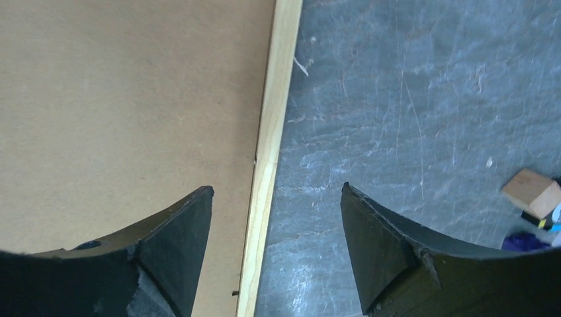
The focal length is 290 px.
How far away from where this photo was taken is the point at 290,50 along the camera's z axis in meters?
0.182

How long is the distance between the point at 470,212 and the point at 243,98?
0.854 ft

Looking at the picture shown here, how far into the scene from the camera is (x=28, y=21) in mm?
156

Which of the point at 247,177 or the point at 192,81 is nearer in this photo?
the point at 192,81

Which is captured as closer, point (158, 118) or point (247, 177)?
point (158, 118)

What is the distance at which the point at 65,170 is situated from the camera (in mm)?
190

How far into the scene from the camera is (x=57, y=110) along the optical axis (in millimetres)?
175

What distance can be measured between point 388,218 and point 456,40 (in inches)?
7.52

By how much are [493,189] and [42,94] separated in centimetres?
38.3

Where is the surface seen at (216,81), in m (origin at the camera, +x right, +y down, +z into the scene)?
(-0.041, -0.051, 0.187)

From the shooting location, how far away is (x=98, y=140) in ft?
0.612

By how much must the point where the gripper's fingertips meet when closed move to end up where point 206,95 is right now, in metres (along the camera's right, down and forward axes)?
(-0.046, -0.059, 0.040)

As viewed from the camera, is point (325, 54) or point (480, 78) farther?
point (480, 78)

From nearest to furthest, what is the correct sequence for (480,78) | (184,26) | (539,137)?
1. (184,26)
2. (480,78)
3. (539,137)

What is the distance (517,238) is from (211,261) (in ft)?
1.085

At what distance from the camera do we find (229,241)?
0.240m

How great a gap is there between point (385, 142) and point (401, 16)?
95mm

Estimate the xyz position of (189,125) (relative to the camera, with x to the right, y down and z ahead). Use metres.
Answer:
(-0.061, -0.023, 0.194)

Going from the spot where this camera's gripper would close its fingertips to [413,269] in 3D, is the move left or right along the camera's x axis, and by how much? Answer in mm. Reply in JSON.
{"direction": "right", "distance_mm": 33}

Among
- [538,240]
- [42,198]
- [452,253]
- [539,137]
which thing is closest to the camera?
[452,253]

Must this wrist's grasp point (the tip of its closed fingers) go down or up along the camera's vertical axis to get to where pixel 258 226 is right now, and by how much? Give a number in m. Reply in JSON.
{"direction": "down", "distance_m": 0.039}

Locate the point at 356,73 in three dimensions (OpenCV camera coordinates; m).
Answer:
(0.057, -0.064, 0.211)

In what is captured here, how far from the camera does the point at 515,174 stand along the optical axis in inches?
11.21

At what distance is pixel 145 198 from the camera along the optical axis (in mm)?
209

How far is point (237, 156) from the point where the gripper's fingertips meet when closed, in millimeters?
70

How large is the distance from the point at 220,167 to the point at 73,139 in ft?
0.315

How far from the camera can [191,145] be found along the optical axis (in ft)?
0.657
